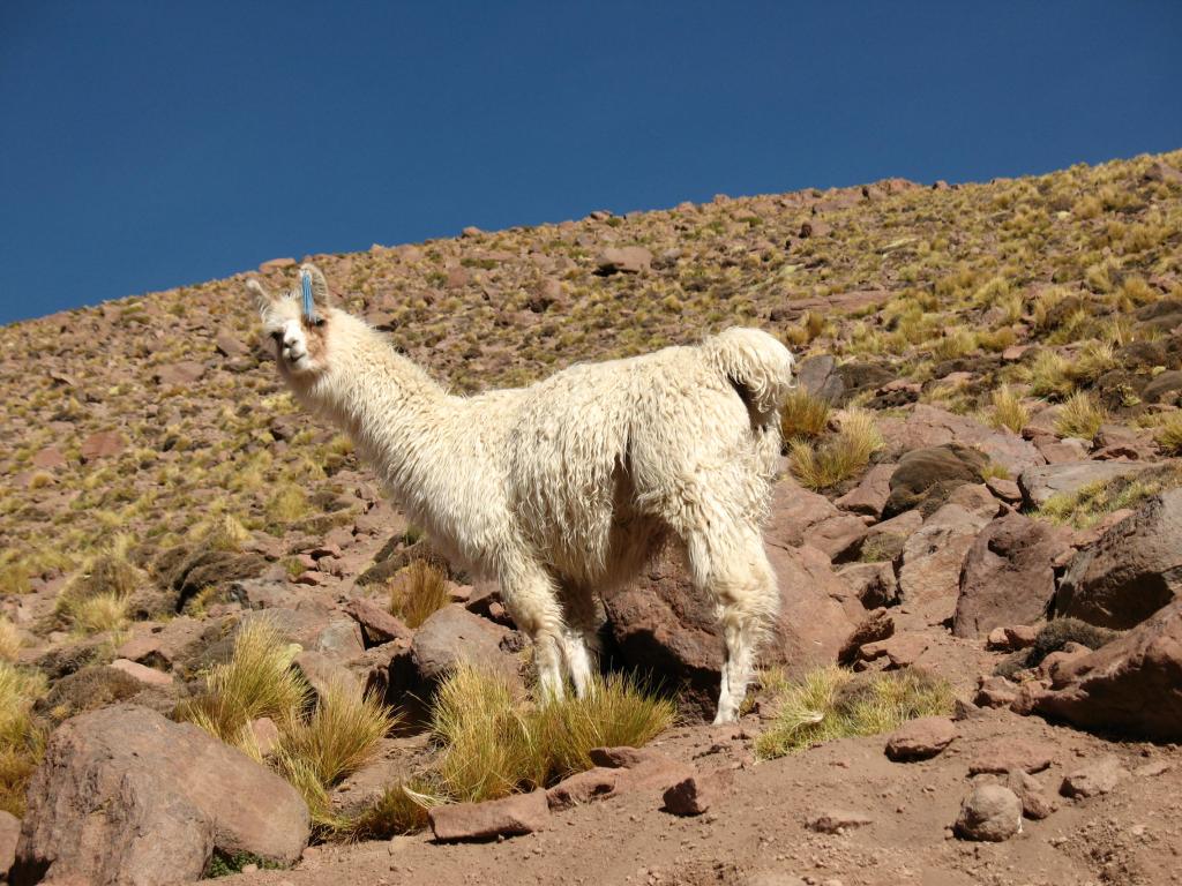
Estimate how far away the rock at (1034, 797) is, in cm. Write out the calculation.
Edge pixels: (1012, 769), (1046, 818)
Actual size ≈ 21.9 cm
Apparent size = √((1046 − 1012)² + (818 − 769)²) = 60 px
Focal length ≈ 1050 px
Depth = focal length × actual size ÷ apparent size = 1050 × 21.9 ÷ 60 = 383.2 cm
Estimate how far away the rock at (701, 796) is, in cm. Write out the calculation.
Edge pixels: (662, 793), (732, 782)
Actual size ≈ 30.5 cm
Apparent size = √((732 − 662)² + (793 − 782)²) = 71 px
Depth = focal length × actual size ÷ apparent size = 1050 × 30.5 ÷ 71 = 451.1 cm
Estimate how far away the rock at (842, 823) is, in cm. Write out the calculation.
Edge pixels: (806, 822), (871, 822)
Actual size ≈ 25.4 cm
Apparent size = 871 − 806 = 65 px
Depth = focal length × actual size ÷ apparent size = 1050 × 25.4 ÷ 65 = 410.3 cm
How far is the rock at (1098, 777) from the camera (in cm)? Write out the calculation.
Edge pixels: (1059, 791), (1126, 768)
Actual size ≈ 26.1 cm
Apparent size = √((1126 − 1059)² + (791 − 768)²) = 71 px
Depth = focal length × actual size ÷ apparent size = 1050 × 26.1 ÷ 71 = 386.0 cm
